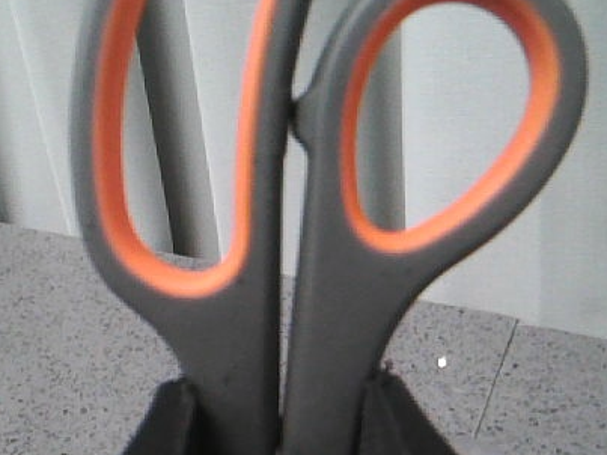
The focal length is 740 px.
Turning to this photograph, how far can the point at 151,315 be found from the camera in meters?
0.110

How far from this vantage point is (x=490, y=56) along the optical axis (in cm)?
33.6

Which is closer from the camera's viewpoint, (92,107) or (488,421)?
(92,107)

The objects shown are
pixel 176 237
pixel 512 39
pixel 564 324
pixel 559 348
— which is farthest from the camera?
pixel 176 237

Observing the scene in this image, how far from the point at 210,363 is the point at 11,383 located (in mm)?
268

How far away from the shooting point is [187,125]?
1.508 feet

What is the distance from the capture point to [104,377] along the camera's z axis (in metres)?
0.344

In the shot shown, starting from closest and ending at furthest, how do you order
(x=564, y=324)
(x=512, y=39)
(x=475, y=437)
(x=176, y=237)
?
(x=475, y=437), (x=512, y=39), (x=564, y=324), (x=176, y=237)

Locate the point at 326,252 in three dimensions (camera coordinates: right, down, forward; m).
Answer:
(0.003, 0.004, 0.108)

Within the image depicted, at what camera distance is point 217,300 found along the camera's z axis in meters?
0.109

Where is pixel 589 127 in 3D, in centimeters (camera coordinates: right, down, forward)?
(12.7, -4.4, 33.3)

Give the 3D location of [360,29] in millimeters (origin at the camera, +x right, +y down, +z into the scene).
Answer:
(8, -28, 106)

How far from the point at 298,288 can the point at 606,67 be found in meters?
0.259

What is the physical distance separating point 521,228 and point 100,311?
0.224m

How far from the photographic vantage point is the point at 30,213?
21.27 inches

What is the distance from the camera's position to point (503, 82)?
1.107ft

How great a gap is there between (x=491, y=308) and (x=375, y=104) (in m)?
0.124

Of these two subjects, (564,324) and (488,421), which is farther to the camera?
(564,324)

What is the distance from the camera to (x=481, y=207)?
0.357 feet

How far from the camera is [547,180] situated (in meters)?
0.111

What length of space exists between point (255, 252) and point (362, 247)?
0.016m

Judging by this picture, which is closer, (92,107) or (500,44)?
(92,107)

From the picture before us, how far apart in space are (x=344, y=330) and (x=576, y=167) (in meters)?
0.264
